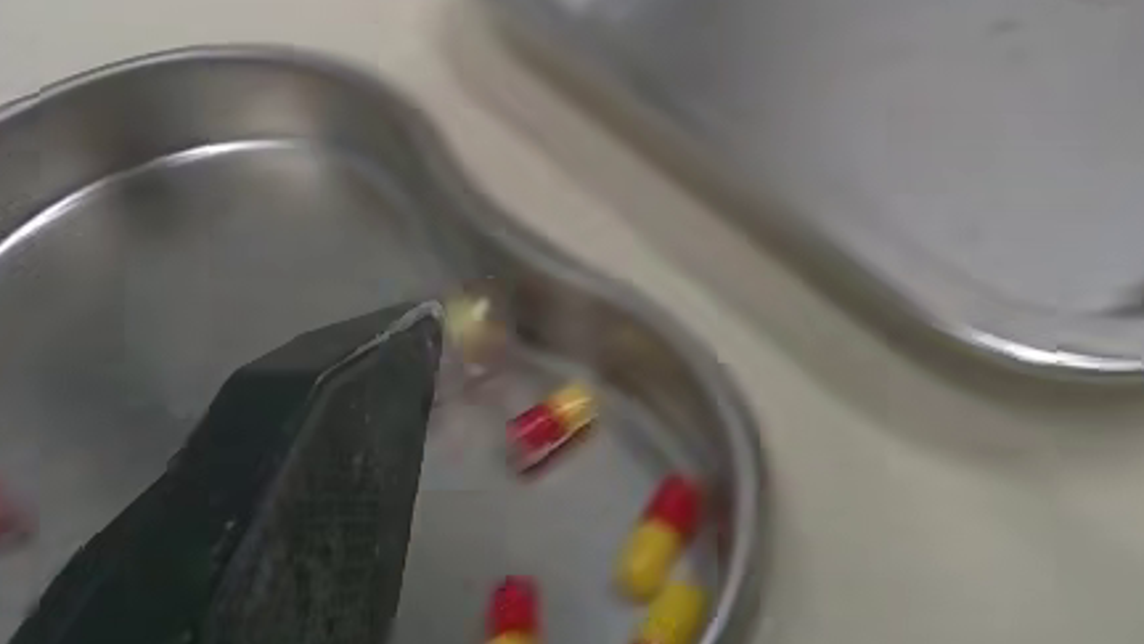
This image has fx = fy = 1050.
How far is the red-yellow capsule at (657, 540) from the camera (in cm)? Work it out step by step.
True size: about 1.9 cm
Endpoints: (627, 593), (692, 483)
Size in the image = sqrt((692 - 627)^2 + (593 - 483)^2) = 128 px
Distance = focal length * true size / size in the image = 1050 * 1.9 / 128 = 15.6 cm
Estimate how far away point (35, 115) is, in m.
0.20
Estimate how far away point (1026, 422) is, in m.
0.18
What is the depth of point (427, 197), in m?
0.19
